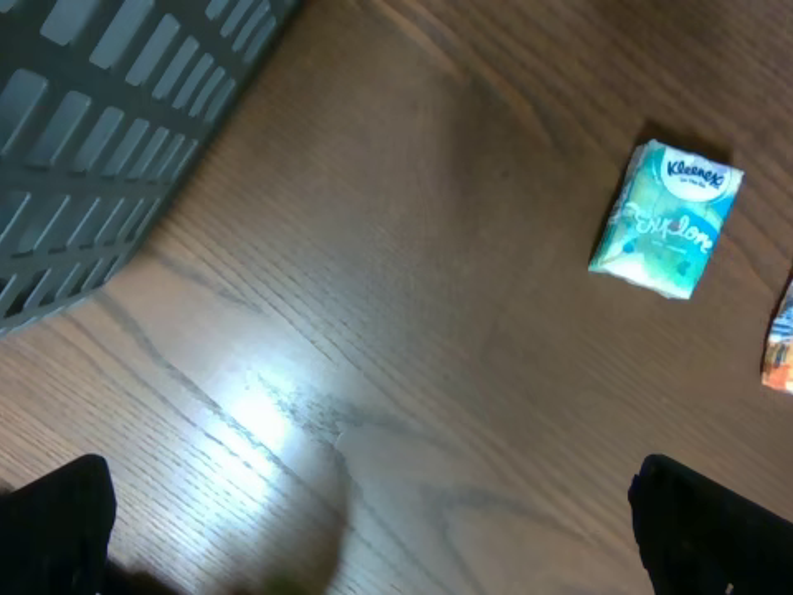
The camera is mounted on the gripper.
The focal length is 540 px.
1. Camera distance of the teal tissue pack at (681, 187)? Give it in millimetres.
About 280 millimetres
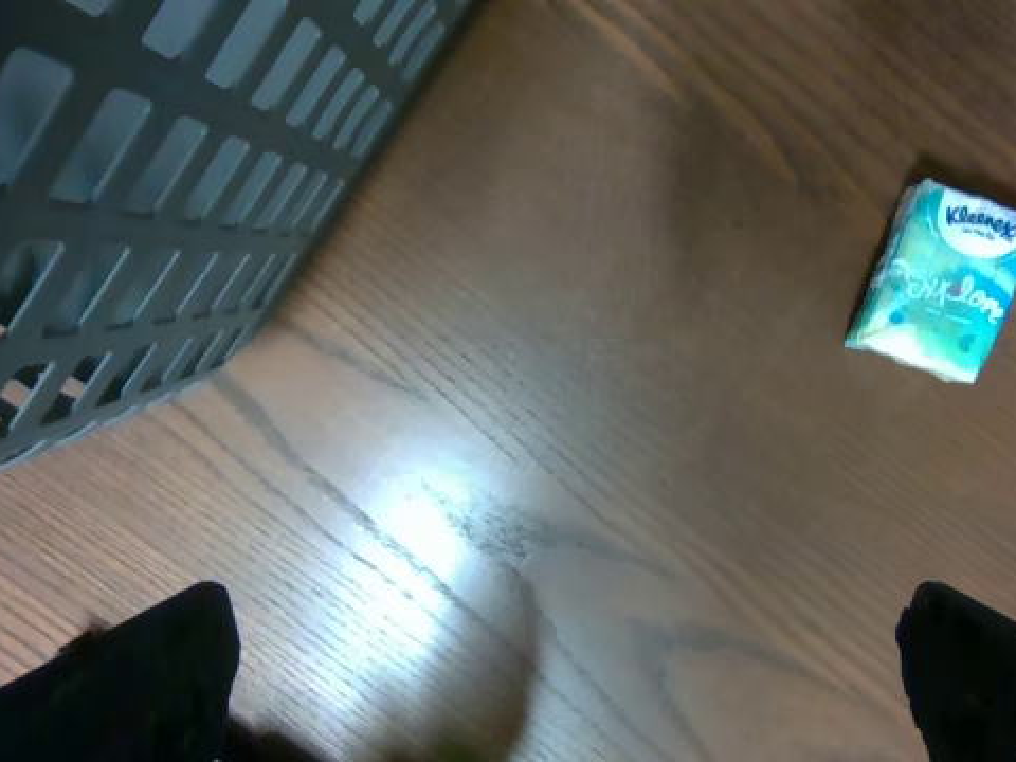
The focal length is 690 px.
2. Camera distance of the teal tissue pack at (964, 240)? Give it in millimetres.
About 280 millimetres
